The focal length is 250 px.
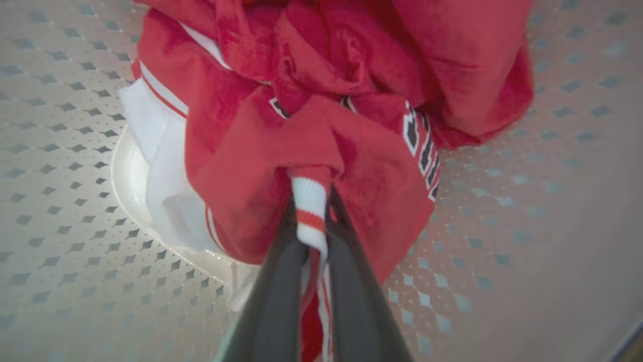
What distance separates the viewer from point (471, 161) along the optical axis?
5.06 inches

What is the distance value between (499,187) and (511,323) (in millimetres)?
56

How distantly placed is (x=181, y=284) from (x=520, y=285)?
186 millimetres

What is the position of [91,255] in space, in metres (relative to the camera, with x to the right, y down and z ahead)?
(-0.136, 0.049, 0.139)

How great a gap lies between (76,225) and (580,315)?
239 mm

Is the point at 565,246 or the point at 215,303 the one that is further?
the point at 215,303

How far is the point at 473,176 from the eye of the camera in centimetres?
12.3

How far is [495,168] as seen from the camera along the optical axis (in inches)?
4.56

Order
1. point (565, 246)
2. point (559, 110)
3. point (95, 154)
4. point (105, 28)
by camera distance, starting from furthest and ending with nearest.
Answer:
1. point (95, 154)
2. point (105, 28)
3. point (559, 110)
4. point (565, 246)

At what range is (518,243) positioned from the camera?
92mm

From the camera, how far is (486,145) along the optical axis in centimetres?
12.6

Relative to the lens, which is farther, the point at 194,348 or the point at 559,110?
the point at 194,348

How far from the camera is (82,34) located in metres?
0.122

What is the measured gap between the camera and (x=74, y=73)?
0.426ft

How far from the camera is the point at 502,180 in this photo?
0.110m

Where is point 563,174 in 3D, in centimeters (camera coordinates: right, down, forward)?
(9.3, 0.0, 9.0)

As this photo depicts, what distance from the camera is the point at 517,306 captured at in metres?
0.082

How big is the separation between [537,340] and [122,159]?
249mm

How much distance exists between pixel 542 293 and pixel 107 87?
0.792ft

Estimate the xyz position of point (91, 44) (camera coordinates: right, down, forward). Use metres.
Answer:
(-0.127, -0.071, 0.129)

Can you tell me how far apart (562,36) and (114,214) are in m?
0.279

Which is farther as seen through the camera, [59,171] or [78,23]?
[59,171]

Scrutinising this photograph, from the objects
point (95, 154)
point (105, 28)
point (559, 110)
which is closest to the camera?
point (559, 110)
